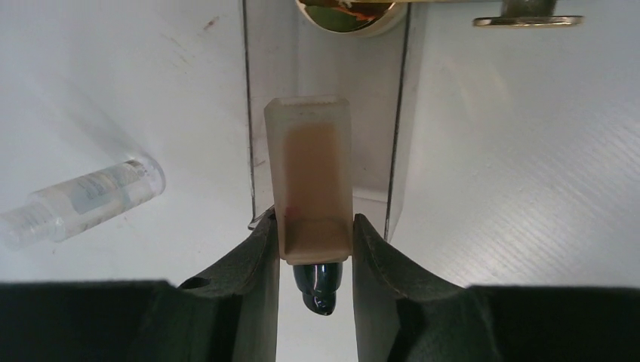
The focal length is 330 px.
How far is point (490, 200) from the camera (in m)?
0.198
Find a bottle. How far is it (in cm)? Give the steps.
Location: (76, 204)
Opposite edges: (71, 179), (89, 227)
Span in the image = √((89 − 71)² + (227 − 179)²) = 51 px
Physical span ≈ 3.9 cm
Distance from the camera = focal length × physical span / span in the image = 330 × 3.9 / 51 = 25.2 cm
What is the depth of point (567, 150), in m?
0.174
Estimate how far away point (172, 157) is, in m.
0.287
